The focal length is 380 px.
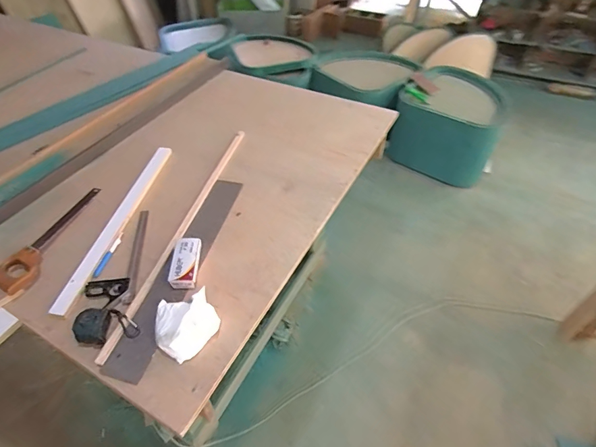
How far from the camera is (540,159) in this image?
2.48 m

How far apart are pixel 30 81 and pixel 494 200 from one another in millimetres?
2414

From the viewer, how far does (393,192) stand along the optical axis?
2143 mm

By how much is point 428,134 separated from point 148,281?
1819 mm

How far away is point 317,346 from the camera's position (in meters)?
1.59

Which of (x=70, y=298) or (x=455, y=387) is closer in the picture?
(x=70, y=298)

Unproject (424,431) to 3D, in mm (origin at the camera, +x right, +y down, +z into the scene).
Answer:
(455, 752, 1386)

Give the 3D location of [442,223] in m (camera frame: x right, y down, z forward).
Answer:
(0.765, -0.001, 2.070)

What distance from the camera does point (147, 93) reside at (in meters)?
1.41

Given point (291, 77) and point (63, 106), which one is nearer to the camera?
point (63, 106)

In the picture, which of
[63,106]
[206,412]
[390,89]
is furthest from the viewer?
[390,89]

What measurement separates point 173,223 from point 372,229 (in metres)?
1.20

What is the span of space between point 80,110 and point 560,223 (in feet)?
7.82

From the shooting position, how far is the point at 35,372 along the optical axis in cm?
146.6

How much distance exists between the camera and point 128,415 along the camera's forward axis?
1375 millimetres

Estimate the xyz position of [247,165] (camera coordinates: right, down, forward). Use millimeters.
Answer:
(-158, -178, 1156)

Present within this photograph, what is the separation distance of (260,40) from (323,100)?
4.584 ft

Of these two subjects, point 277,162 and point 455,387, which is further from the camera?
point 455,387

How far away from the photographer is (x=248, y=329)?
78.3cm

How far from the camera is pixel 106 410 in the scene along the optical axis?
4.517ft

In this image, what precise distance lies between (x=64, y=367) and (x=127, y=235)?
0.95 m

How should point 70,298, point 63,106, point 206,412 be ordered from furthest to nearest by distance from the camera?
1. point 63,106
2. point 70,298
3. point 206,412

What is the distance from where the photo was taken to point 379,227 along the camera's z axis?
6.483 ft
